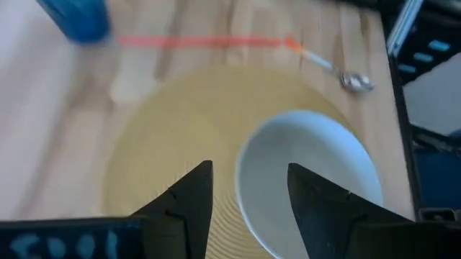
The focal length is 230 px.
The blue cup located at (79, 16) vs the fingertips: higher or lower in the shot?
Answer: The blue cup located at (79, 16) is higher in the shot.
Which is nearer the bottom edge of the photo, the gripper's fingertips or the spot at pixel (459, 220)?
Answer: The spot at pixel (459, 220) is nearer the bottom of the photo than the gripper's fingertips.
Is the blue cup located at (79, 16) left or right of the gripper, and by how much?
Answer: Best guess: 19.9 cm to the left.
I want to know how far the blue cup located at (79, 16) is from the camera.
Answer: About 28.4 cm from the camera.
